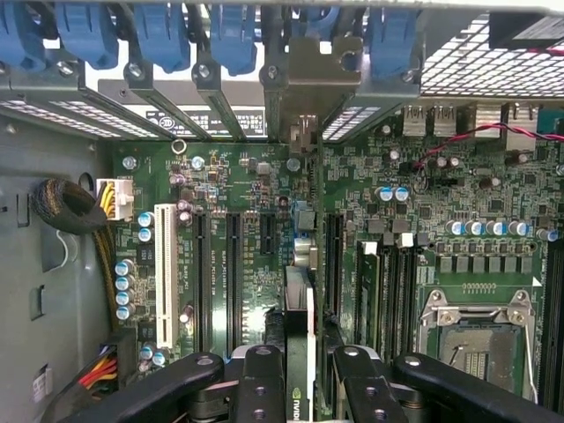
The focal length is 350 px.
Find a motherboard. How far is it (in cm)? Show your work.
Location: (434, 250)
Endpoints: (116, 233), (547, 263)
Apparent span = sqrt((547 - 116)^2 + (263 - 233)^2) = 432 px
Physical span ≈ 27.4 cm
Distance = focal length * physical span / apparent span = 350 * 27.4 / 432 = 22.2 cm
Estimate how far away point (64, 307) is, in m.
0.18
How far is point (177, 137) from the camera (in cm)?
20.3
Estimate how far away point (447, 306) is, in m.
0.22
